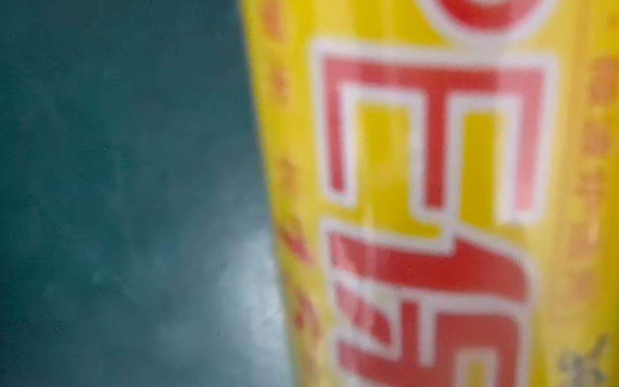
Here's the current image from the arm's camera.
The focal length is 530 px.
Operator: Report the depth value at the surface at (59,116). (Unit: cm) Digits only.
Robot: 10.6
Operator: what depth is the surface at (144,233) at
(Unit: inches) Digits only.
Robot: 4.3
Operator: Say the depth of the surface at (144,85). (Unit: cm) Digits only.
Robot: 9.7
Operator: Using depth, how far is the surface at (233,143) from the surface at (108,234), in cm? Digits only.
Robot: 3.4
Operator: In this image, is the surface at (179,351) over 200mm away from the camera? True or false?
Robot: False.
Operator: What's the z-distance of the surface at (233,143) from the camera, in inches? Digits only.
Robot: 3.8
